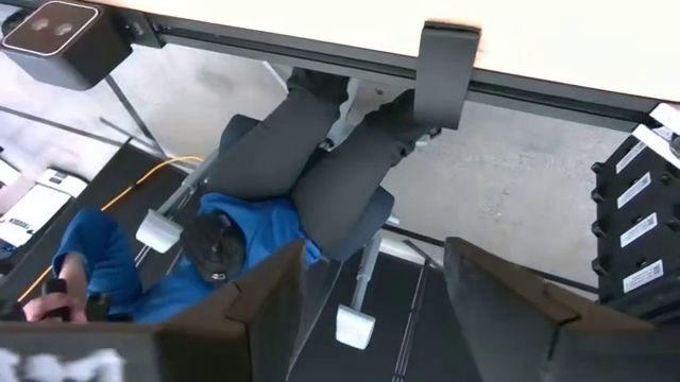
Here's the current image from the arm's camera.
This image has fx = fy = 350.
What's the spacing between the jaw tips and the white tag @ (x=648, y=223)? approx. 9.6in
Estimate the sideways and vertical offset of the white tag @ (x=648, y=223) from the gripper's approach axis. right by 8.0in and down by 1.9in
